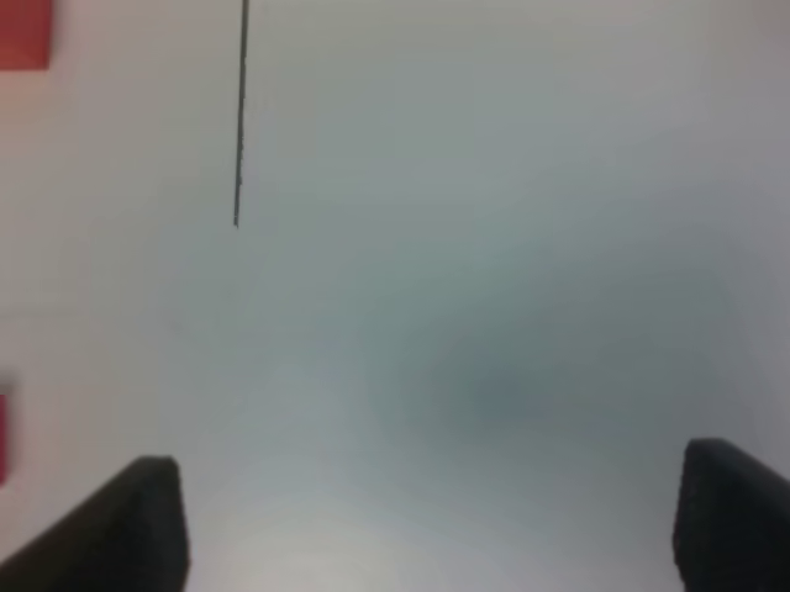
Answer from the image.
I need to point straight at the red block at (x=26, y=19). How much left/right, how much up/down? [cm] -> 15.2 to the left, 5.9 up
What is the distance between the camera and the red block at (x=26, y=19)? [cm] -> 32.1
